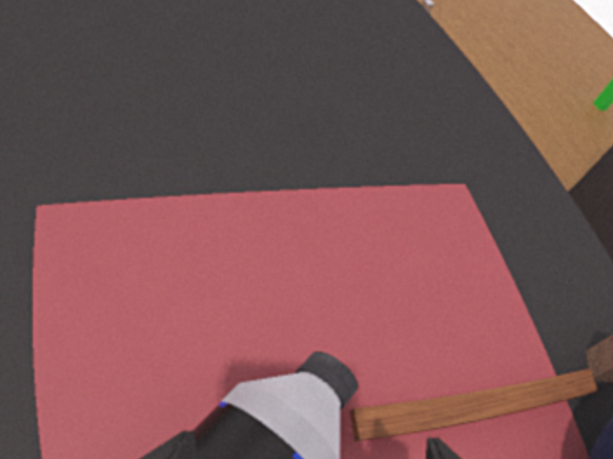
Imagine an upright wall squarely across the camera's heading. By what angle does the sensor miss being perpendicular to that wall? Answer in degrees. 38 deg.
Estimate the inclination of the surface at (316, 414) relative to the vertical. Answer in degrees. 54 deg.
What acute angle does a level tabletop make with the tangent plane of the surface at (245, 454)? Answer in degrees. 11 deg.
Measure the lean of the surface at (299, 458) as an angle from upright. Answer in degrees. 68 deg.
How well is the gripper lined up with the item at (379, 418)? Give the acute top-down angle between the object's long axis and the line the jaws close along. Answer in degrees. 10 deg.
